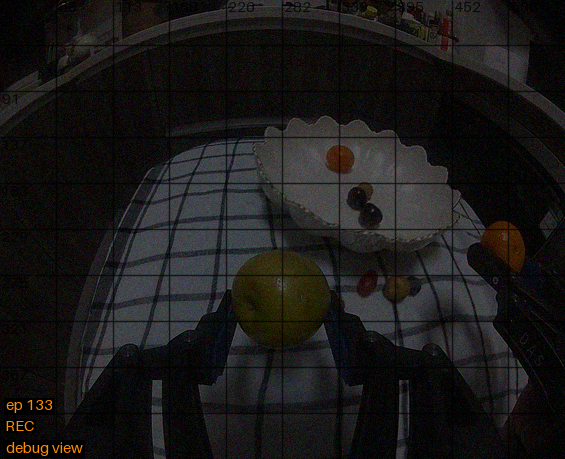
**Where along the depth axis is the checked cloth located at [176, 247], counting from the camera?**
The camera is 23cm from the checked cloth located at [176, 247].

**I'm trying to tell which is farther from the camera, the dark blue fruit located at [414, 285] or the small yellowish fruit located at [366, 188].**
Probably the small yellowish fruit.

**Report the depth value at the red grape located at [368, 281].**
It's about 20cm away.

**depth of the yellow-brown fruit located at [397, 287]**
Close to 19cm.

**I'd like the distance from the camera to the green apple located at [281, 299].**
About 8cm from the camera.

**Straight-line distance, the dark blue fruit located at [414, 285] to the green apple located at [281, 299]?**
About 18cm, straight-line.

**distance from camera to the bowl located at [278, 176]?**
Roughly 28cm.

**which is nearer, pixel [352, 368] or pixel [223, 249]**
Pixel [352, 368] is closest.

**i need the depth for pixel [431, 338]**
About 16cm.

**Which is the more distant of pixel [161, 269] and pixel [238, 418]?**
Farther: pixel [161, 269]

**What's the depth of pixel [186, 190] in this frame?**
About 30cm from the camera.

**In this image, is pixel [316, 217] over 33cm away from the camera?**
no

